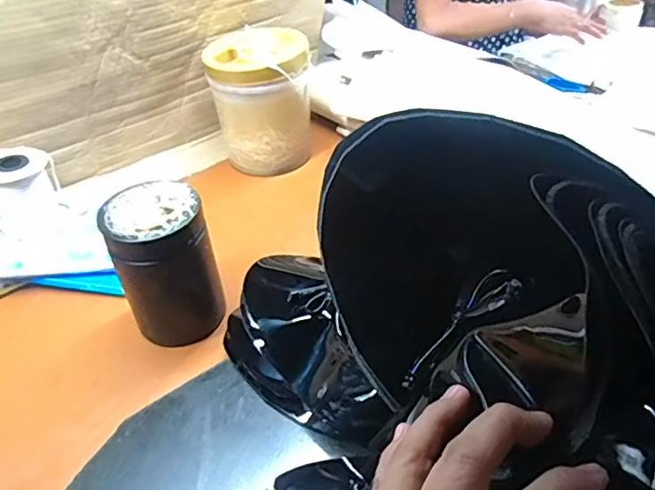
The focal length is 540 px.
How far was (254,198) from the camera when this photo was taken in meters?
0.788

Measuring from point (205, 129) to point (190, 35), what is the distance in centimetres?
15.9

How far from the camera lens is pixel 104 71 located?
0.681 meters

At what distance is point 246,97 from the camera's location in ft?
2.316

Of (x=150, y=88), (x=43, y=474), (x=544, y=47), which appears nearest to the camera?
(x=43, y=474)

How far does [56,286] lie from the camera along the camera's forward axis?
24.43 inches

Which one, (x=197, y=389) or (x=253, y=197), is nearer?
(x=197, y=389)

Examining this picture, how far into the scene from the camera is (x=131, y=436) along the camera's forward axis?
45.3 cm

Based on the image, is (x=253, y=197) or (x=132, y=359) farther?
(x=253, y=197)

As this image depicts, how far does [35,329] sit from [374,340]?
0.436 m

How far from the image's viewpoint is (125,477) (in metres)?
0.426

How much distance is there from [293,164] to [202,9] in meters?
0.243

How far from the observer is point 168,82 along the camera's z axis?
768 millimetres

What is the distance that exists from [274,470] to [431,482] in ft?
0.839

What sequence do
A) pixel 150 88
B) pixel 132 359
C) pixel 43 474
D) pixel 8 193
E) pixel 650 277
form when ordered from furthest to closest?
pixel 150 88 → pixel 8 193 → pixel 132 359 → pixel 43 474 → pixel 650 277

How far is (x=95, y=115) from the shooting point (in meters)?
0.717

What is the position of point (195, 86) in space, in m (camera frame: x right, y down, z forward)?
(-0.198, -0.238, 0.804)

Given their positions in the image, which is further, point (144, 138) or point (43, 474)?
point (144, 138)

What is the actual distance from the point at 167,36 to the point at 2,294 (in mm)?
383

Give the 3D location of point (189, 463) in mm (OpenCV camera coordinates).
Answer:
(-112, 177, 434)

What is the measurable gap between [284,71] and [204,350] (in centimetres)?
37.0

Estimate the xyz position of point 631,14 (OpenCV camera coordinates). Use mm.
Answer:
(713, -541, 1261)

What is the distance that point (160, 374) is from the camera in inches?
21.33
